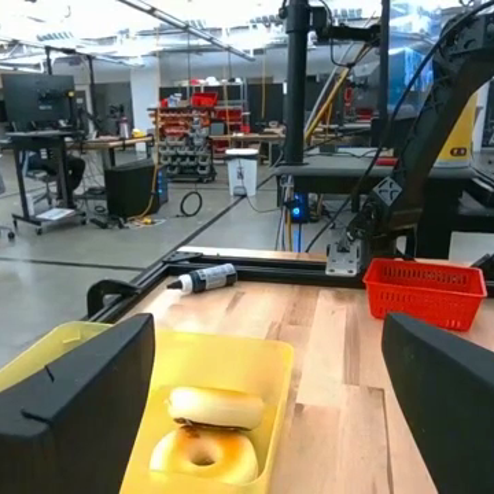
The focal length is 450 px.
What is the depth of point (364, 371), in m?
0.496
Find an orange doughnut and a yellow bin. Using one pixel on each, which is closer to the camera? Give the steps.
Orange doughnut: at (210, 453), depth ≈ 34.4 cm
Yellow bin: at (207, 361), depth ≈ 46.4 cm
Compare the depths: 34.4 < 46.4
Answer: orange doughnut
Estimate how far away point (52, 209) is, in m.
4.973
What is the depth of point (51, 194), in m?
5.146
